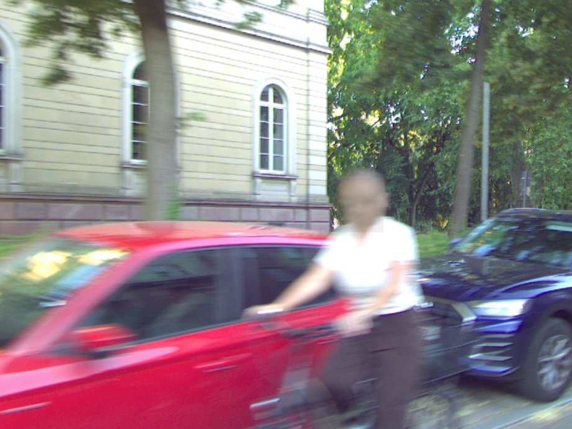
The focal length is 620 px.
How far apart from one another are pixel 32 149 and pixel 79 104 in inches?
77.0

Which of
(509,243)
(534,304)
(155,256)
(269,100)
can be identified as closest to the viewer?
(155,256)

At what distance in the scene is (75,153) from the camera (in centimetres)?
1874

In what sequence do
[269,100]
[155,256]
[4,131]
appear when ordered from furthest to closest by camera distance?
[269,100]
[4,131]
[155,256]

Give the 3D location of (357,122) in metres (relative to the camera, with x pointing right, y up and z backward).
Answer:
(6.70, 8.27, -57.47)

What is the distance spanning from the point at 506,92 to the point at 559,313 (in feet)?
42.2

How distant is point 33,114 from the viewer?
18.0 meters

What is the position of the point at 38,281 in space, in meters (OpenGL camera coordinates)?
(-1.23, -0.32, -3.09)

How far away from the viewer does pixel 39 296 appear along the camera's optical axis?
3078 millimetres

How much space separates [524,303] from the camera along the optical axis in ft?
16.9

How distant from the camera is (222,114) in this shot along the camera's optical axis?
22.1 meters

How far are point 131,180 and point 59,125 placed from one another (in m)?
2.68

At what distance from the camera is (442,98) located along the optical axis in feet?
112

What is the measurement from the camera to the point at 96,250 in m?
3.29

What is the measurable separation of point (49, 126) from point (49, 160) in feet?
3.14

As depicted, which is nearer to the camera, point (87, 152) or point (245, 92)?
point (87, 152)

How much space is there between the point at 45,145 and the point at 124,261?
54.1 feet

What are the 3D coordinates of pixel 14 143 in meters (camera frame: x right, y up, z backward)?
(-7.65, 1.93, -17.65)

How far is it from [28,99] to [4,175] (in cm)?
220

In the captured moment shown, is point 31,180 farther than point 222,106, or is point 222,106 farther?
point 222,106

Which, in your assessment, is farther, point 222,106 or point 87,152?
point 222,106

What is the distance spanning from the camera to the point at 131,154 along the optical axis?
74.8 ft

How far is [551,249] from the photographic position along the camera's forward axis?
735 cm
